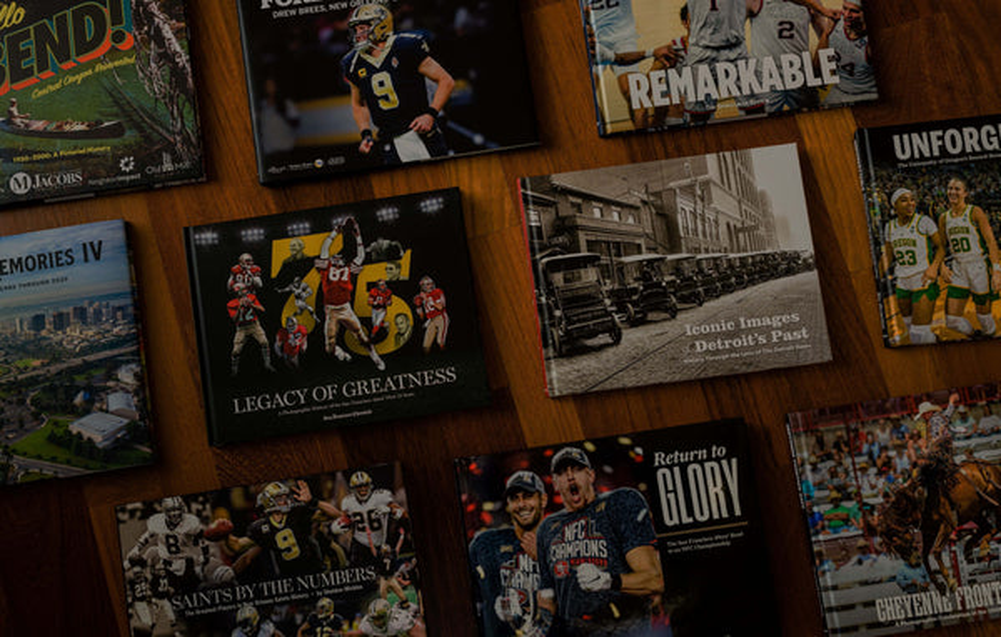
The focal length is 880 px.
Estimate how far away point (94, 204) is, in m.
0.909
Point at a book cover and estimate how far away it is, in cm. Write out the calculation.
Location: (673, 270)
Edge pixels: (536, 280), (813, 257)
Size in the image = sqrt((813 - 536)^2 + (280 - 257)^2) = 278 px
True size: about 28.2 cm
Distance = focal length * true size / size in the image = 880 * 28.2 / 278 = 89.3 cm
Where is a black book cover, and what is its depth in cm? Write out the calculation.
Location: (336, 315)
Edge pixels: (199, 339), (472, 295)
Size in the image = sqrt((472 - 199)^2 + (339 - 295)^2) = 277 px
True size: about 27.8 cm
Distance = focal length * true size / size in the image = 880 * 27.8 / 277 = 88.3 cm
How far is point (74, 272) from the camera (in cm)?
89.0
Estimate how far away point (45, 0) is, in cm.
91.0
